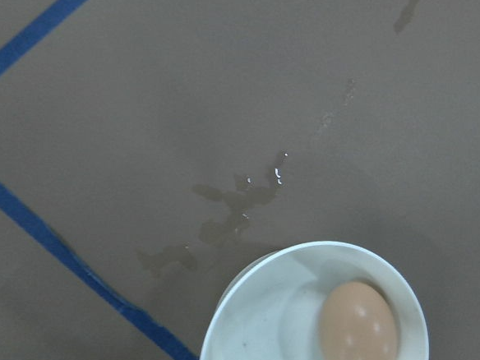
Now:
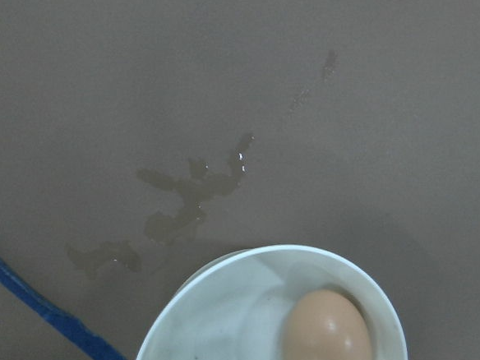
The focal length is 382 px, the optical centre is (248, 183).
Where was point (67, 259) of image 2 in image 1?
[137, 261]
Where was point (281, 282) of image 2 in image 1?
[314, 277]
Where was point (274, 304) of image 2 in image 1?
[310, 297]
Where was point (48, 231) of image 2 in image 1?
[122, 237]
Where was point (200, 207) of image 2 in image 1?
[244, 214]
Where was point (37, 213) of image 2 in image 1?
[113, 223]
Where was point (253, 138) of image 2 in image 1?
[286, 155]
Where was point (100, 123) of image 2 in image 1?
[162, 147]
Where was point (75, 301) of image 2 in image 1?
[143, 296]
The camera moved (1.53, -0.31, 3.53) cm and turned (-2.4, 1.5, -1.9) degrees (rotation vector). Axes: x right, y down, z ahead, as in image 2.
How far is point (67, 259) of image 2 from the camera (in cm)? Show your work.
Same point in image 1: (137, 261)
Lens distortion: small
Corrected for the turn = (137, 261) rotated by (2.4, -1.5, 1.9) degrees = (125, 241)
Disparity in x = 125 − 67 = 58 px
Pixels from centre = 125 − 248 = -123 px
Depth = (focal length × move right − pixels from centre × move ahead) / disparity = (382 × 1.53 − (-123) × 3.53) / 58 = (584.46 − (-434.19)) / 58 = 1018.65 / 58 = 17.6 cm
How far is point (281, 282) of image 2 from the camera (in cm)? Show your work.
Same point in image 1: (314, 277)
Lens distortion: small
Corrected for the turn = (314, 277) rotated by (2.4, -1.5, 1.9) degrees = (300, 262)
Disparity in y = 262 − 282 = -20 px
Pixels from centre = 262 − 183 = 79 px
Depth = (focal length × move down − pixels from centre × move ahead) / disparity = (382 × (-0.31) − 79 × 3.53) / (-20) = (-118.42 − 278.87) / (-20) = -397.29 / (-20) = 19.9 cm
